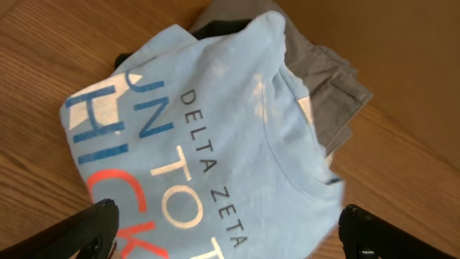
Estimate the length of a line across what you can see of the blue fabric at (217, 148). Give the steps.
Physical size: about 21.7 cm
Edges: (91, 194), (305, 117)
Size in the image = sqrt((305 - 91)^2 + (194 - 117)^2) = 227 px
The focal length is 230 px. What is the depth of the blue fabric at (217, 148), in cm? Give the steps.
Depth = focal length * physical size / size in the image = 230 * 21.7 / 227 = 22.0 cm
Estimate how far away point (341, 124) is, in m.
0.295
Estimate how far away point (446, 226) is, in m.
0.469
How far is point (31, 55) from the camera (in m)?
0.277
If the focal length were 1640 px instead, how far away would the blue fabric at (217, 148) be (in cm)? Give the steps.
Depth = focal length * physical size / size in the image = 1640 * 21.7 / 227 = 156.8 cm
